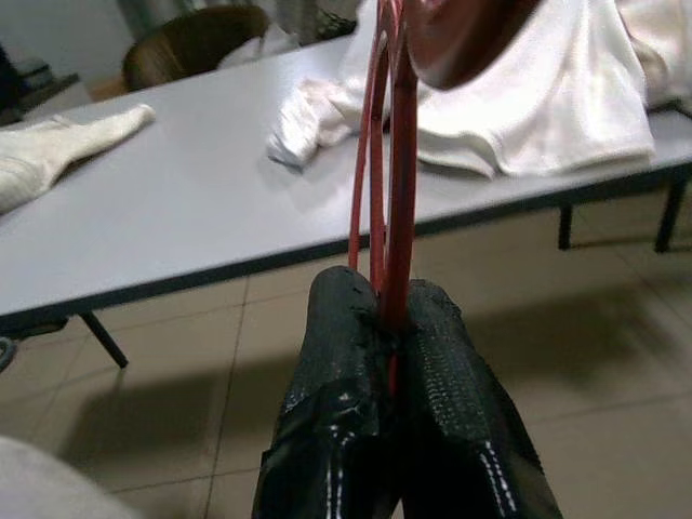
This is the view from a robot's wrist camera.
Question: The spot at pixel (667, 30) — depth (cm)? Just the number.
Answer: 30.6

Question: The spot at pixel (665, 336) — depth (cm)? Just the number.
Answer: 91.7

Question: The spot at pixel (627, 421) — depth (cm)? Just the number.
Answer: 82.3

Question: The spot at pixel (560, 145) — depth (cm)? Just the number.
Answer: 29.0

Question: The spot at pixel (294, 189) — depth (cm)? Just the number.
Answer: 37.4

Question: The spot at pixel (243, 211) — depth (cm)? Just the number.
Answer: 36.4

